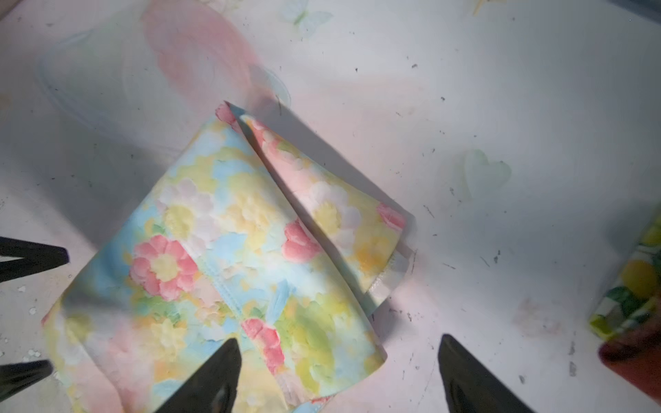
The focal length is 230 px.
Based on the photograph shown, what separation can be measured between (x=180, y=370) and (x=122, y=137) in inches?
7.88

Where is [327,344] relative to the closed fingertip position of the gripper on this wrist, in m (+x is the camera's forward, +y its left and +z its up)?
(0.045, 0.004, -0.022)

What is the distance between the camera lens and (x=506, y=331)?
0.163 m

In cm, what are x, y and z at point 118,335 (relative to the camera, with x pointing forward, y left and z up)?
(15.7, 14.7, -7.5)

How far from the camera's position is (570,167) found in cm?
16.8

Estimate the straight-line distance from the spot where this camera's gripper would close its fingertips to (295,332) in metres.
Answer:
0.056

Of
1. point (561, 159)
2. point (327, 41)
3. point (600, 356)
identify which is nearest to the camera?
point (600, 356)

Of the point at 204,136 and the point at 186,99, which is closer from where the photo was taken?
the point at 204,136

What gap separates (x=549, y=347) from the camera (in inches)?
6.25

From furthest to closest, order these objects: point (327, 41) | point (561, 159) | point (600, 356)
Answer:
point (327, 41) → point (561, 159) → point (600, 356)

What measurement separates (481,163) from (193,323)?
0.766ft

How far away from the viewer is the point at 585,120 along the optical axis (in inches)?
6.69

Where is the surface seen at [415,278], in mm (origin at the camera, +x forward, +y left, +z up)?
(174, -59, -44)

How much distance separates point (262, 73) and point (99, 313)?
0.208 metres

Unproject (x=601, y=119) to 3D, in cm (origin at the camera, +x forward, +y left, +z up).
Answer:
(16.9, -19.2, 6.5)

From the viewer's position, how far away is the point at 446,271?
0.171 meters

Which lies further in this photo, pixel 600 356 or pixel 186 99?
pixel 186 99

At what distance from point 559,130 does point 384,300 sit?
175 millimetres

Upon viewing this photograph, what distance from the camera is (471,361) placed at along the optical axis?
79mm

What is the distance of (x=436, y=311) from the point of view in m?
0.170

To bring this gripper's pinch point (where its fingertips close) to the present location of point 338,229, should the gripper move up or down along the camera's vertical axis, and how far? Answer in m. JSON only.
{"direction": "up", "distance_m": 0.041}

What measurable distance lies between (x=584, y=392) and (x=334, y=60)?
290mm

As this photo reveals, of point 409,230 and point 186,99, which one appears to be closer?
point 409,230

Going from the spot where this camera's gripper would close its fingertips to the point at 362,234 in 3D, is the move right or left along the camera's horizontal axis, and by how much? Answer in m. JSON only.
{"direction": "right", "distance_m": 0.019}

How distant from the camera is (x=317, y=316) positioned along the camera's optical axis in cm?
14.1

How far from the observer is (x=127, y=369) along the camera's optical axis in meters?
0.158

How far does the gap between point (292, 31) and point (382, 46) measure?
0.265 feet
